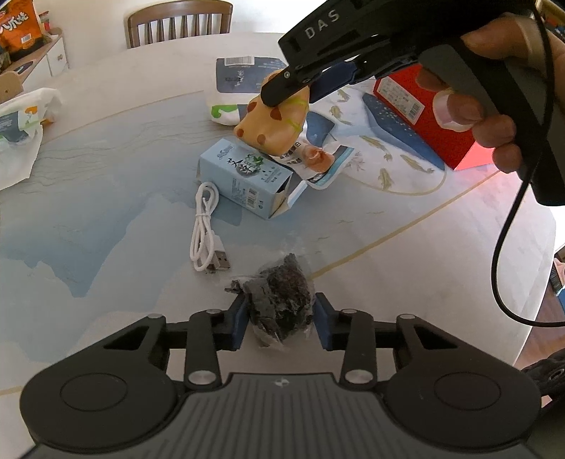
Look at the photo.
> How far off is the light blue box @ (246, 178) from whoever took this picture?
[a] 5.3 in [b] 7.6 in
[b]
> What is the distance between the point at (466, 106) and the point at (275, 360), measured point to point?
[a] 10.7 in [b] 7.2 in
[b]
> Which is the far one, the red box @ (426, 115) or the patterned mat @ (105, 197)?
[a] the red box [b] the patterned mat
[a]
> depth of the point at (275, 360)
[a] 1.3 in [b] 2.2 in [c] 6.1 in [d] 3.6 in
[c]
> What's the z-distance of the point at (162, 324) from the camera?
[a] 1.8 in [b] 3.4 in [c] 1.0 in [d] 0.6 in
[b]
